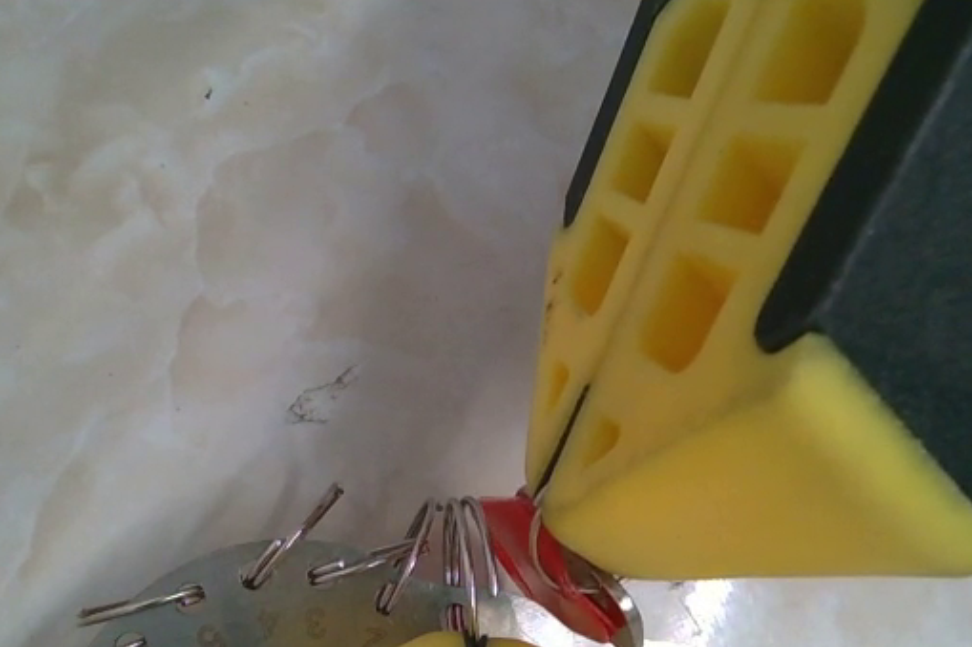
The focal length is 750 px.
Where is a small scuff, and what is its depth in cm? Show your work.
Position in the image: (312, 409)
Edges: (298, 423), (354, 366)
Size in the image = sqrt((354 - 298)^2 + (423 - 366)^2) = 80 px
True size: about 1.5 cm
Distance = focal length * true size / size in the image = 750 * 1.5 / 80 = 14.1 cm
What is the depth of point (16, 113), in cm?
14.8
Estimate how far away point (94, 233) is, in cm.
14.3
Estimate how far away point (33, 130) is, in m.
0.148
